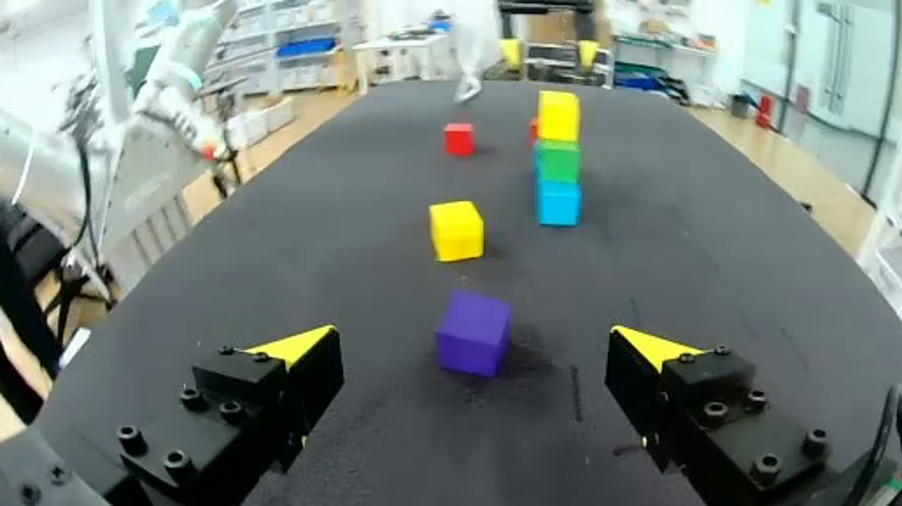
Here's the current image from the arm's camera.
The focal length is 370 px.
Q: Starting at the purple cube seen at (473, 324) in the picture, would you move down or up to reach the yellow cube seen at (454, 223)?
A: Up
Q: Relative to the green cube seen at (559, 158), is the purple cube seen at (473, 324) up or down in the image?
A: Down
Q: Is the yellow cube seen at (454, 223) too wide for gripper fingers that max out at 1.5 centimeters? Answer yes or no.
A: Yes
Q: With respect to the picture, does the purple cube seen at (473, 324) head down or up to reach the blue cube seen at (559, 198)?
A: Up
